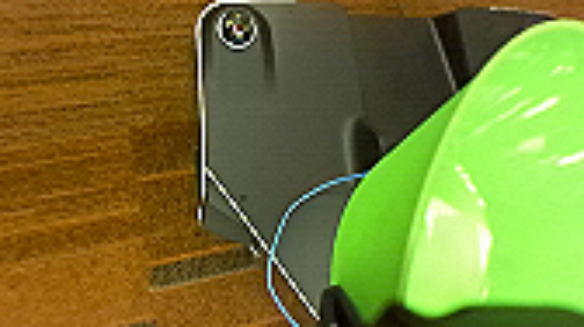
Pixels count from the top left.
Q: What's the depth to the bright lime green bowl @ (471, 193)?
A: 17.3 centimetres
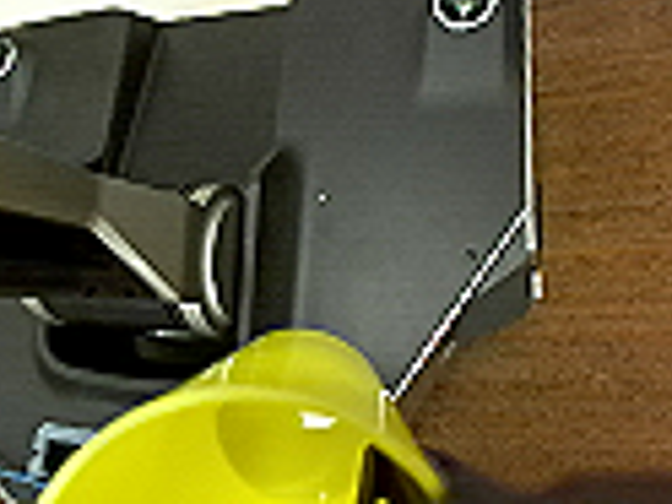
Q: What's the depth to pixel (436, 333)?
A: 39.2 centimetres
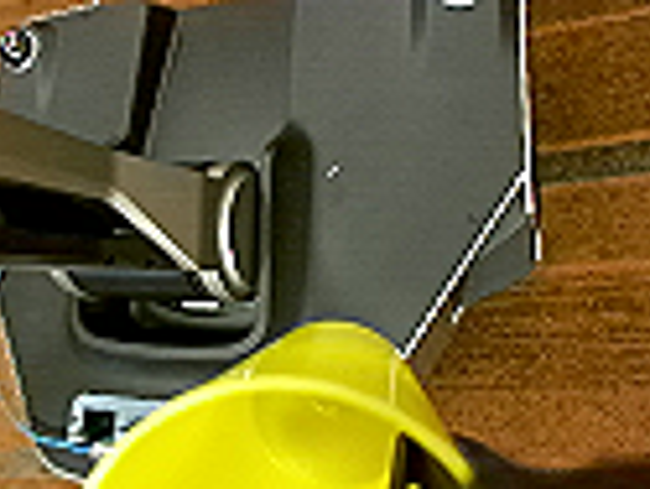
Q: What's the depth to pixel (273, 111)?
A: 51.7 centimetres
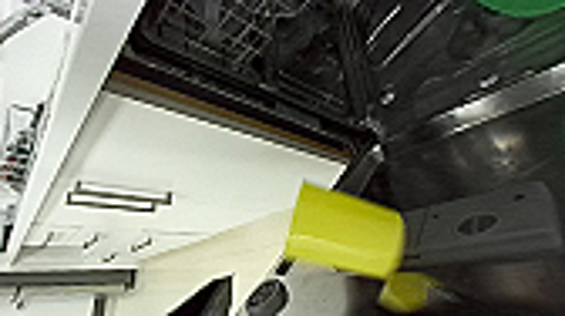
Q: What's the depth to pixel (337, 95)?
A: 74.4 centimetres
